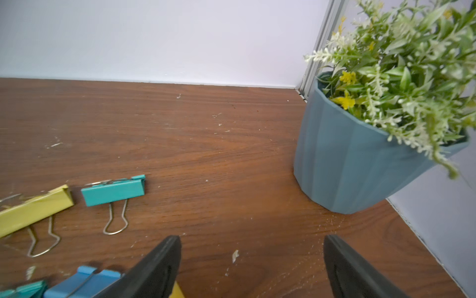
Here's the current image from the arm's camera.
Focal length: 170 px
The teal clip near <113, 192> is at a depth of 184 millimeters.
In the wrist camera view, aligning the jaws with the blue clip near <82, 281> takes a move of 125 millimeters left and 53 millimeters down.
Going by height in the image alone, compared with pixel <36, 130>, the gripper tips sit lower.
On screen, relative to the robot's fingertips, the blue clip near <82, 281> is lower.
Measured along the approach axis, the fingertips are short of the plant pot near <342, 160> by 77 millimeters.
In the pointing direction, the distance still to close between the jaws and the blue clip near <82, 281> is 9 millimeters.
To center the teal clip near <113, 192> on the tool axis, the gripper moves 146 millimeters left and 33 millimeters down.
